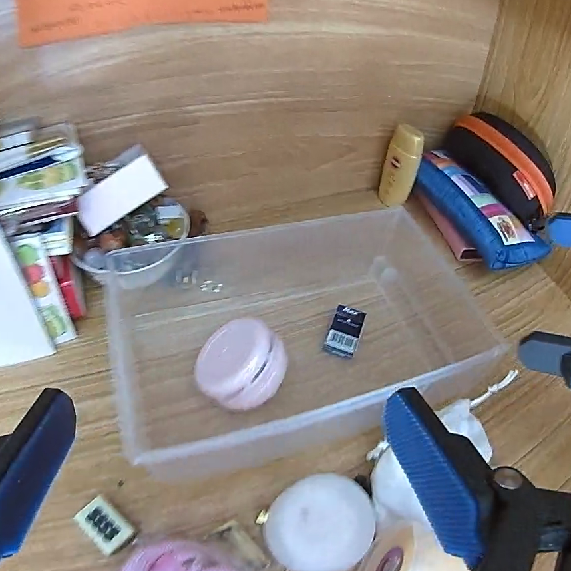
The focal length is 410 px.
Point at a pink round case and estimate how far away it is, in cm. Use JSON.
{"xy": [241, 363], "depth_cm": 25.4}
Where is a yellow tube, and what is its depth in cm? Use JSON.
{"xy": [400, 163], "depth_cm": 42.4}
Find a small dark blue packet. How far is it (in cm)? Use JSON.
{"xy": [343, 331], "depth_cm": 32.6}
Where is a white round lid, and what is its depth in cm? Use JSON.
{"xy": [321, 522], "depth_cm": 20.3}
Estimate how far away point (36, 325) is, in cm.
28.9
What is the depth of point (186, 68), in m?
0.318
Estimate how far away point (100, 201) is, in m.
0.300
